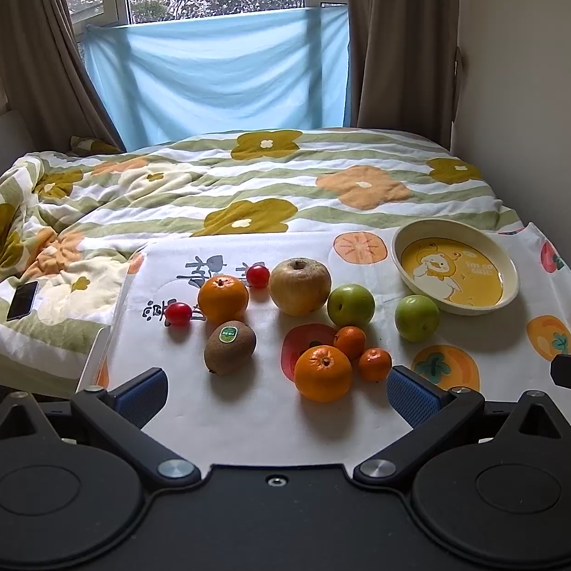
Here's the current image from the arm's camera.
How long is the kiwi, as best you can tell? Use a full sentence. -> The overall length of the kiwi works out to 2.4 inches.
